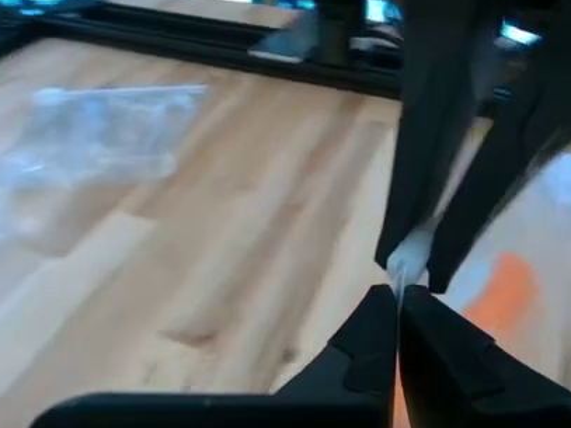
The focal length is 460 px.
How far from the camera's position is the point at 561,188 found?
0.334m

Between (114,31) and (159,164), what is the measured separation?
25.8cm

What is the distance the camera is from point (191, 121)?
0.430m

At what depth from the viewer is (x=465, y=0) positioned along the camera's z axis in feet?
0.317

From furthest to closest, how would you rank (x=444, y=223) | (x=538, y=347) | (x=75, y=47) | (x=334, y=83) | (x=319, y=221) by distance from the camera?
(x=75, y=47), (x=334, y=83), (x=319, y=221), (x=538, y=347), (x=444, y=223)

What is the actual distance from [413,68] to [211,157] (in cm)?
29.7

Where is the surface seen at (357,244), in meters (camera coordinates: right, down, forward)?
(0.049, 0.021, 0.307)

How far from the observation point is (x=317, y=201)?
342 mm

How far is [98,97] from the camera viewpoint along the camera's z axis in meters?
0.461

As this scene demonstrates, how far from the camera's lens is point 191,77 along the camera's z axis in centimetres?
49.2

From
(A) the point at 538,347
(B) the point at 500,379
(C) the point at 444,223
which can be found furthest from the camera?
(A) the point at 538,347

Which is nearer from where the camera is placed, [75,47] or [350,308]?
[350,308]

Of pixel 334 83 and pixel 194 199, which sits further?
pixel 334 83

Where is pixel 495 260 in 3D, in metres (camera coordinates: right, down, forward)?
(0.140, 0.031, 0.287)

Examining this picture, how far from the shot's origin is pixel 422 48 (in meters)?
0.105

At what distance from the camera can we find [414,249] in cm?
10.6

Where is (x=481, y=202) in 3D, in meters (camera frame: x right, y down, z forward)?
(0.045, -0.003, 0.100)

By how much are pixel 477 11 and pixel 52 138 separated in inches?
15.62

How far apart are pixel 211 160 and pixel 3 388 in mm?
209

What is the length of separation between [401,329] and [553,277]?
0.243 metres

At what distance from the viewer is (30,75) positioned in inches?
20.06

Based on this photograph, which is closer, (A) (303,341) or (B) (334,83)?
(A) (303,341)

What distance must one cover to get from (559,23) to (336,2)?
367 mm
